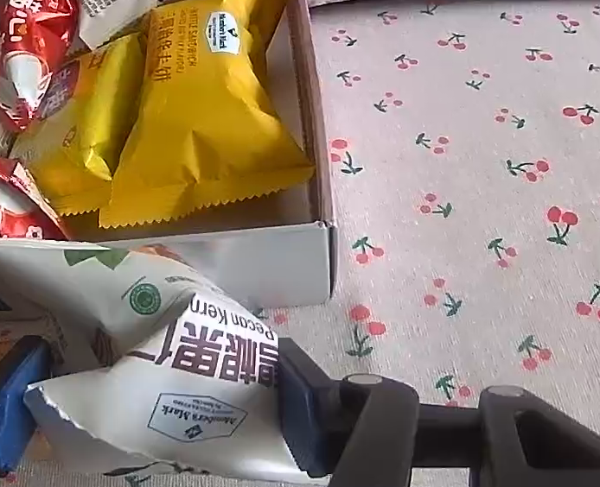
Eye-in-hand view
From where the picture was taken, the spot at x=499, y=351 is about 19.8 centimeters away.
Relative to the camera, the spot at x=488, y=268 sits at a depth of 21.8 centimeters.
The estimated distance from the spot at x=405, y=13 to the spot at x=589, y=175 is 13.8 centimeters.
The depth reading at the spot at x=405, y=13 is 32.3 centimeters.
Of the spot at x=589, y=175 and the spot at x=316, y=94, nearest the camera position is the spot at x=316, y=94.
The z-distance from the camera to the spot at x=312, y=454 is 10.1 centimeters.
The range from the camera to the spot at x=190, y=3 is 23.3 centimeters.
